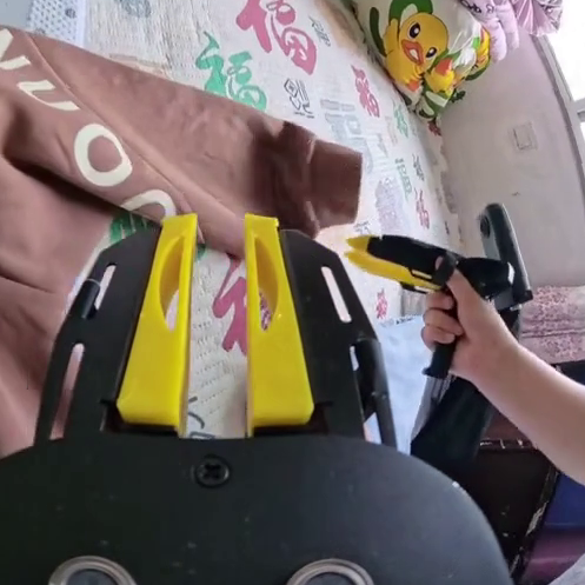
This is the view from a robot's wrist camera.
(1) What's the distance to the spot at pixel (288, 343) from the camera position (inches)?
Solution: 3.2 in.
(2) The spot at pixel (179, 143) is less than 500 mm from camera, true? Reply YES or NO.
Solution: YES.
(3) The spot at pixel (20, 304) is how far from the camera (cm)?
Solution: 15.3 cm.
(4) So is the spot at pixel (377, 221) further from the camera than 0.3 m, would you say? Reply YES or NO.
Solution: YES.
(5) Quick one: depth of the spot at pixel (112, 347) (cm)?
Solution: 7.0 cm.
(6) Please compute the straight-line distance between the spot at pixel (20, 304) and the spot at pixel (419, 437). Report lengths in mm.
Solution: 681 mm.
